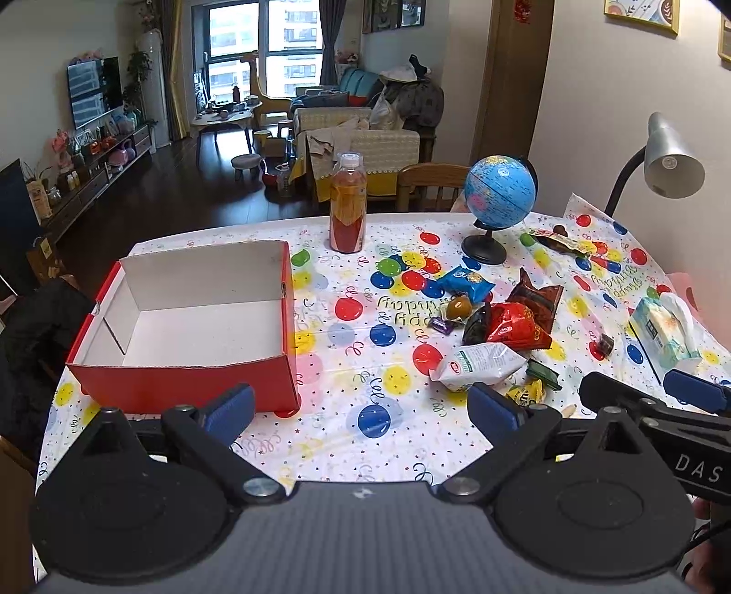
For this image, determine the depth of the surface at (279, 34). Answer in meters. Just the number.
3.54
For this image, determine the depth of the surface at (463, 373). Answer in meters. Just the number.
0.39
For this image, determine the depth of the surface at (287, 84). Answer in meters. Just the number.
4.07
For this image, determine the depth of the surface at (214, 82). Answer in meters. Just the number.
3.82
